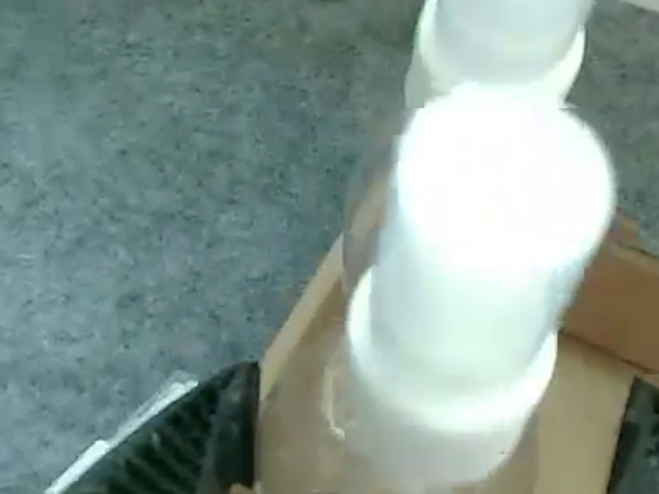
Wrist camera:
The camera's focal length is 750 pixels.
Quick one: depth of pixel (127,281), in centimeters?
22.1 centimeters.
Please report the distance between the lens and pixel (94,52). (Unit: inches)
10.8 inches.
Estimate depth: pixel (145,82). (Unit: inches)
10.5 inches.
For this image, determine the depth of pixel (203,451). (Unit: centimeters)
10.5 centimeters.
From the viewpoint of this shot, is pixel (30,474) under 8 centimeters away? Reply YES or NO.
NO.
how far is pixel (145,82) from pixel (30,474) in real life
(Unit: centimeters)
13.9 centimeters.
